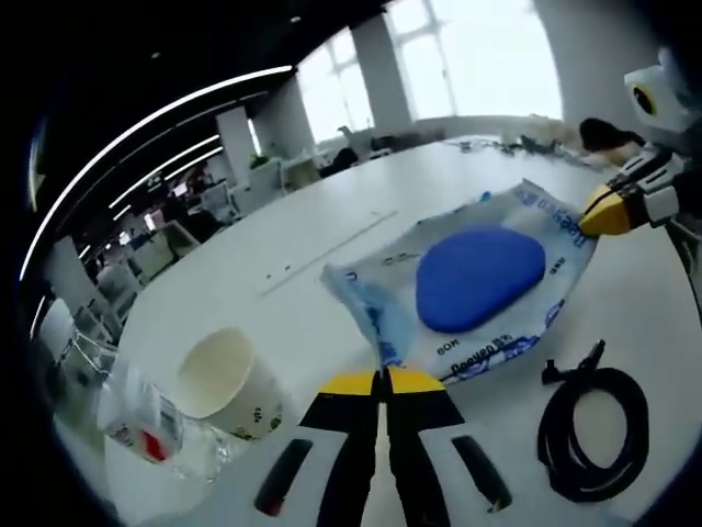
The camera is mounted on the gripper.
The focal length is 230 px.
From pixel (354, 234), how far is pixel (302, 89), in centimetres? That's roughly 449.9 cm.
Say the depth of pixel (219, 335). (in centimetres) Looks like 12.7 cm.
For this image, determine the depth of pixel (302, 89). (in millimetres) Depth: 3187 mm.
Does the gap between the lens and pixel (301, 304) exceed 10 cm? Yes.
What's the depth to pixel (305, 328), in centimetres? The depth is 23.3 cm.
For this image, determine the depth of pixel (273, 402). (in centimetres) Roughly 11.7 cm.
